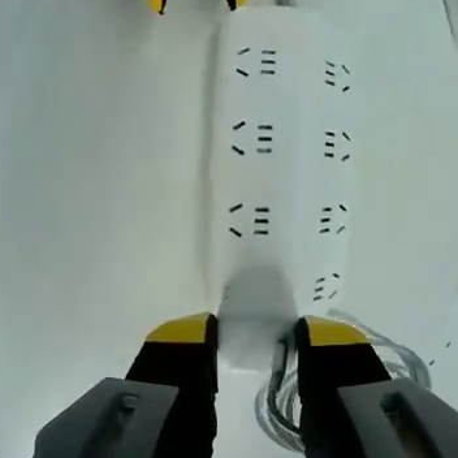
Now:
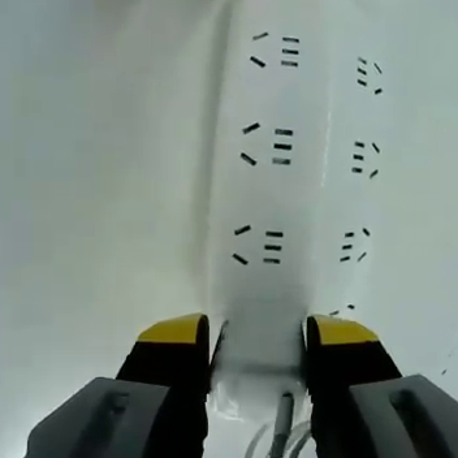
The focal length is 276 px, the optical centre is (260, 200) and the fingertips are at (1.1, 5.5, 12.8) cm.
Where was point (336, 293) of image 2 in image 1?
[320, 262]
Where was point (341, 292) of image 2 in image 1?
[324, 261]
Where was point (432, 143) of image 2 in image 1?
[405, 128]
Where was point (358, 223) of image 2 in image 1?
[335, 199]
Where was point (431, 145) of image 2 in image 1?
[403, 130]
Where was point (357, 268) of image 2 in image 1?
[337, 240]
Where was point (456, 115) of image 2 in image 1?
[428, 101]
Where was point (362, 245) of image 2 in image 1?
[340, 219]
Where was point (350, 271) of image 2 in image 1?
[331, 242]
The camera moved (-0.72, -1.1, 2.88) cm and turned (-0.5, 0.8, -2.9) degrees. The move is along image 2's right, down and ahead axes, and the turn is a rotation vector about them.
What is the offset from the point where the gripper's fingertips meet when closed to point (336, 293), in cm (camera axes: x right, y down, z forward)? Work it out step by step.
Same point in image 1: (320, 262)
Lens distortion: too large to triangulate
Estimated depth ≈ 13.6 cm
Right of the camera ≈ 4.0 cm
Down from the camera ≈ 4.9 cm
From the fingertips = (right, down, depth) − fingertips = (4.0, 4.9, 13.6) − (1.1, 5.5, 12.8) = (2.9, -0.6, 0.8) cm
Between the fingers? maybe
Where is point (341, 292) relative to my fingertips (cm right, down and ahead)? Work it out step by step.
Same point in image 1: (324, 261)
Lens distortion: too large to triangulate
Estimated depth ≈ 13.7 cm
Right of the camera ≈ 4.3 cm
Down from the camera ≈ 4.9 cm
From the fingertips = (right, down, depth) − fingertips = (4.3, 4.9, 13.7) − (1.1, 5.5, 12.8) = (3.2, -0.6, 0.9) cm
Between the fingers? maybe
